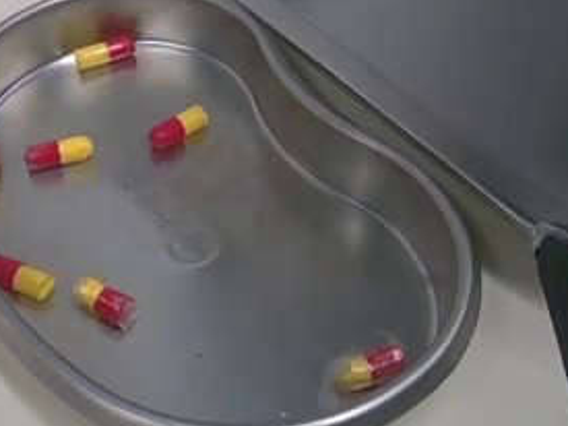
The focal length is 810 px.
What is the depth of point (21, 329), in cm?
18.7
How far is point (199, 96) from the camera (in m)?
0.27
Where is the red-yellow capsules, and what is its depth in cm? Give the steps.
Position in the image: (58, 156)
Endpoints: (25, 160), (91, 147)
Apparent size = √((91 − 25)² + (160 − 147)²) = 67 px
Physical size ≈ 2.1 cm
Distance = focal length × physical size / apparent size = 810 × 2.1 / 67 = 25.4 cm
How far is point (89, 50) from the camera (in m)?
0.28
